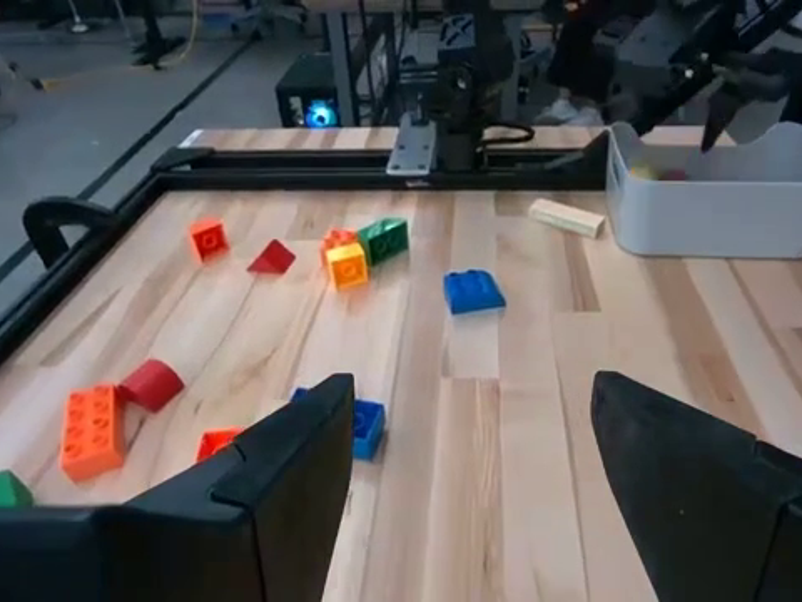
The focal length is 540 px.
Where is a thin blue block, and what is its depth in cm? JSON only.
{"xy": [472, 291], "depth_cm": 46.0}
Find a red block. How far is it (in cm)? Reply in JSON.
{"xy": [152, 385], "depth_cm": 39.3}
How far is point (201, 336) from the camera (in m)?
0.458
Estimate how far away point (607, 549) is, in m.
0.303
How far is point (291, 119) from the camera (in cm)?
224.2
